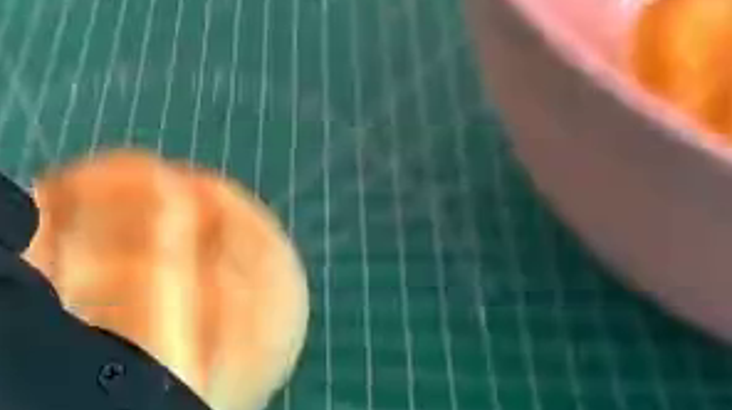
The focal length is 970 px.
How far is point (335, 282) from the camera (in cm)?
24.9
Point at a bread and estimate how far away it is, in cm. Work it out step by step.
Pixel: (159, 253)
Edge pixels: (49, 173), (298, 352)
Size in pixels = √((298 − 49)² + (352 − 173)²) = 307 px
Physical size ≈ 6.8 cm
Distance from the camera = focal length × physical size / size in pixels = 970 × 6.8 / 307 = 21.5 cm
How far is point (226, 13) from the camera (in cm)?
32.5
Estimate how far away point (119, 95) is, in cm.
29.9
